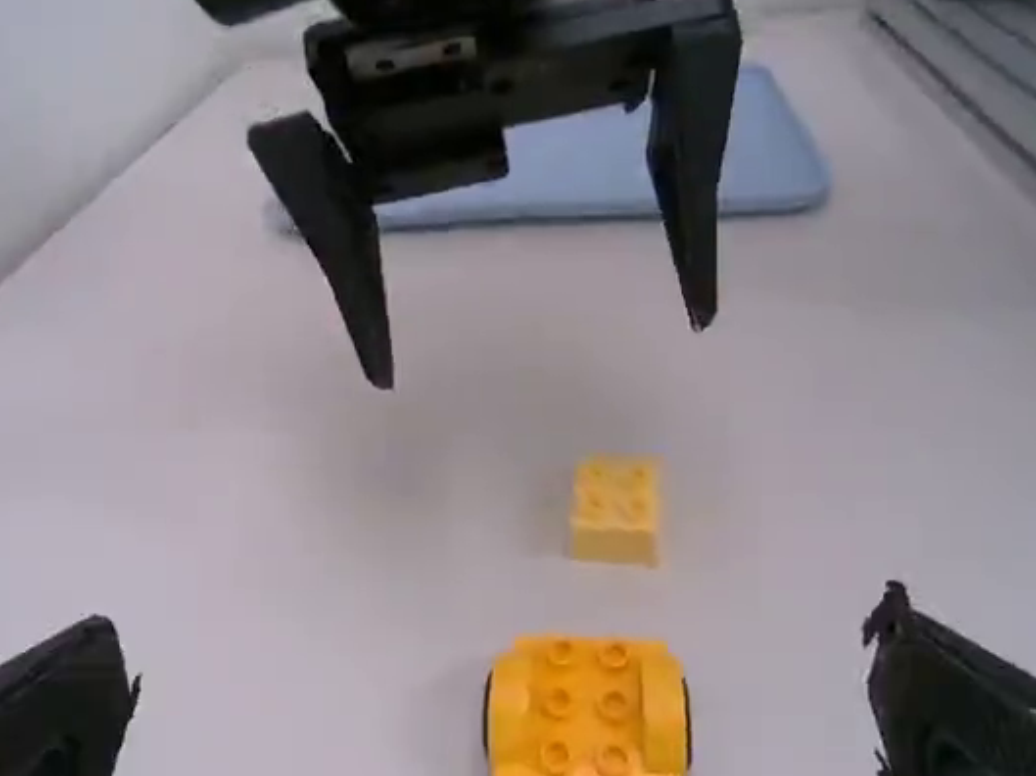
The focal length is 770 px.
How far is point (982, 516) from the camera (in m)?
0.29
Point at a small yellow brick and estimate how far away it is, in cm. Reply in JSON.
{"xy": [615, 512], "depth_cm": 28.5}
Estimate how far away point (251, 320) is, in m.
0.45
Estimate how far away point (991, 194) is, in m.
0.48
